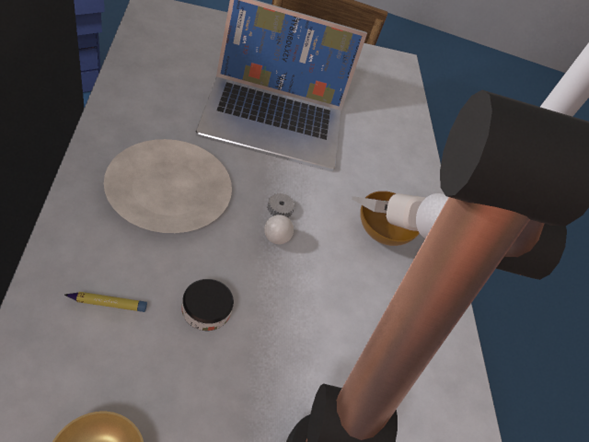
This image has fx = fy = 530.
1. Ranking the spot at pixel (149, 110) and the marker at pixel (109, 301) by distance from the camera, which comes out farther?
the spot at pixel (149, 110)
2. camera to the ball at pixel (279, 229) distance pls
Give it in cm. Roughly is fine.
98 centimeters
3. what depth is the plate at pixel (167, 186) at
Give it in cm. Roughly is fine.
105 centimeters
4. Quick one: depth of the laptop at pixel (281, 83) in cm? Roughly is fine.
128 centimeters
5. How far from the plate at pixel (167, 186) is the ball at pixel (279, 229) in cm? Roughly is fine.
25 centimeters
